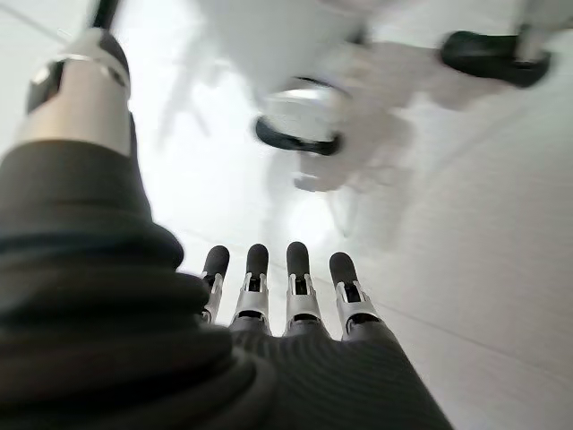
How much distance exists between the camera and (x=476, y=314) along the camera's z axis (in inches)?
22.29

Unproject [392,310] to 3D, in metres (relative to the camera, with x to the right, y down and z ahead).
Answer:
(0.255, 0.228, 0.586)

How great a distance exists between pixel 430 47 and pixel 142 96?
614mm

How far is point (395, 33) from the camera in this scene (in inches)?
23.04

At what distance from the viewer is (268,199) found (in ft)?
2.021

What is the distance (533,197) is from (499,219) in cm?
7.1

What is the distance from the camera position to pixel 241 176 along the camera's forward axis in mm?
622

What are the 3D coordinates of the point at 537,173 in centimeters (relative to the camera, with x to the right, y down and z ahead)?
(51.1, -5.0, 54.8)

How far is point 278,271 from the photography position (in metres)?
0.611

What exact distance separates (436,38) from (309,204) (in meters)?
0.416

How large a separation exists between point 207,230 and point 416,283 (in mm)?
451

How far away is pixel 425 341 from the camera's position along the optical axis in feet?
1.899

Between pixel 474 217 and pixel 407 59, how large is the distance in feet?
1.121

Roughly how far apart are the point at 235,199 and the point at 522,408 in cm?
70.0

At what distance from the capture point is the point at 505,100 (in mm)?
556

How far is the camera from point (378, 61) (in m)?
0.586

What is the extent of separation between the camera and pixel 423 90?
1.893 feet

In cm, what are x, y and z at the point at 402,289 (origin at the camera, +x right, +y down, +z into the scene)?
(27.4, 18.5, 58.4)
